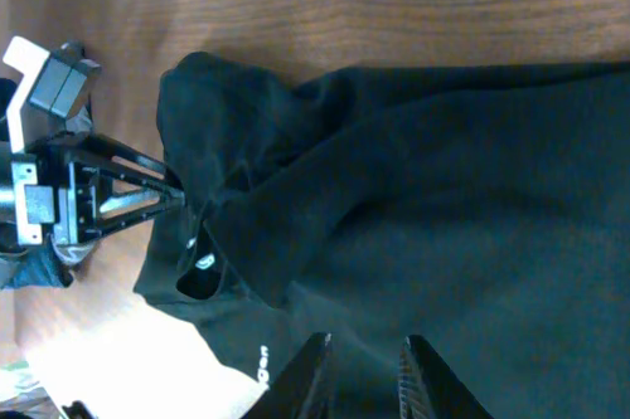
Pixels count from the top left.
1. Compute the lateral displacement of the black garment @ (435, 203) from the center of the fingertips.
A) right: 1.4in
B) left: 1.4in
A
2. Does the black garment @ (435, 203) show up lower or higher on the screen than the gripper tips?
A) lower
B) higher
B
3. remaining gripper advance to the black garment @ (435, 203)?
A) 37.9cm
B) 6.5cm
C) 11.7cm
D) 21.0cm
C
